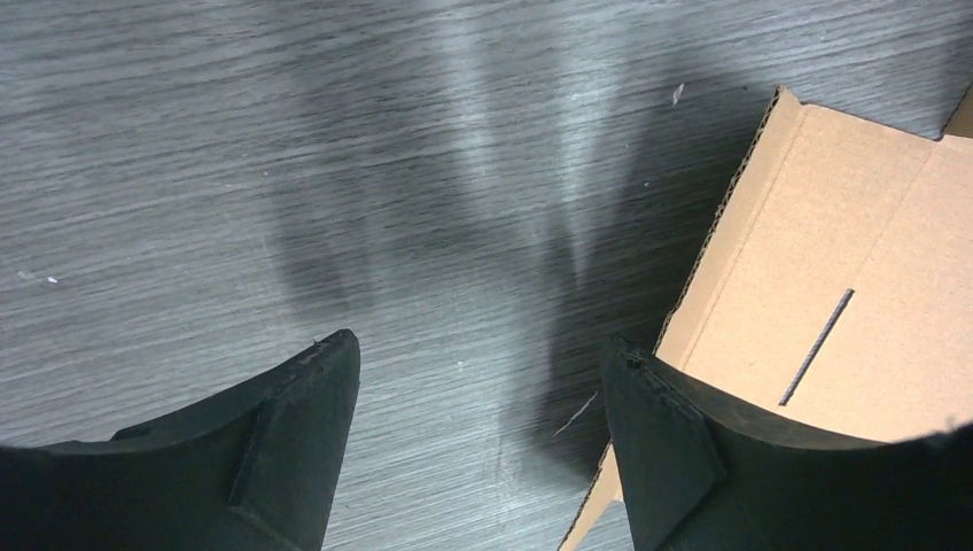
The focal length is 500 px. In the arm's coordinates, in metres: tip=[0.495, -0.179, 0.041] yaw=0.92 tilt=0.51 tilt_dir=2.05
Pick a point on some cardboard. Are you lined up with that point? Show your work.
Cardboard: pixel (846, 212)
Where the gripper would land: (465, 309)
Offset right in the picture: about 0.142 m
Offset up in the picture: about 0.025 m
Picture right, in the arm's axes = (cos(yaw), sin(yaw)) = (cos(0.92), sin(0.92)) = (0.606, 0.796)
Picture up, in the arm's axes = (-sin(yaw), cos(yaw)) = (-0.796, 0.606)
Move = offset right * picture right + offset up * picture up = 0.142 * (0.606, 0.796) + 0.025 * (-0.796, 0.606) = (0.066, 0.128) m
Target = tip + move = (0.495, -0.179) + (0.066, 0.128) = (0.561, -0.051) m
Distance to move = sqrt(0.066^2 + 0.128^2) = 0.144 m
Lined up (within 0.02 m)? 0.144 >= 0.02, so no
